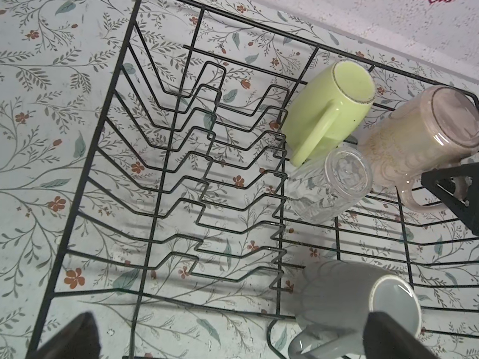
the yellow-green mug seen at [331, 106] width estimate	73 millimeters.
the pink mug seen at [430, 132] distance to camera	303 millimeters.
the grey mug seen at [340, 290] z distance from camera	260 millimeters.
